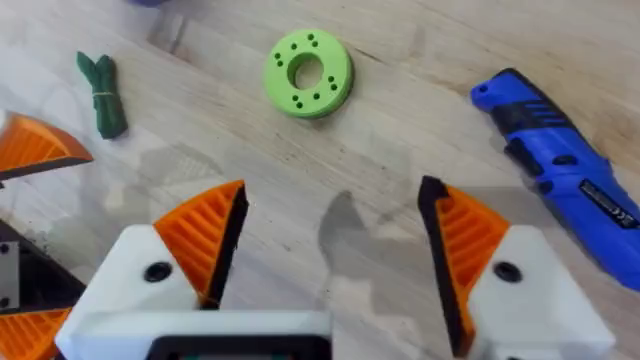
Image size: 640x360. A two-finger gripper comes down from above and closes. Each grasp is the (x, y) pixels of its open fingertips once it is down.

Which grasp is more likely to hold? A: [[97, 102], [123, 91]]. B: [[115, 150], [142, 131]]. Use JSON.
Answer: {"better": "A", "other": "misses"}

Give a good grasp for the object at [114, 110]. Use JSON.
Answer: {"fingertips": [[86, 82], [127, 90]]}

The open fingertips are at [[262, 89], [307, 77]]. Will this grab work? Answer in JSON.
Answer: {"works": true}

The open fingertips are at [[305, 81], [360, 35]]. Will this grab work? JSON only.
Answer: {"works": true}

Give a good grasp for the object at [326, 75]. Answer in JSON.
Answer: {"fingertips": [[312, 75], [349, 39]]}

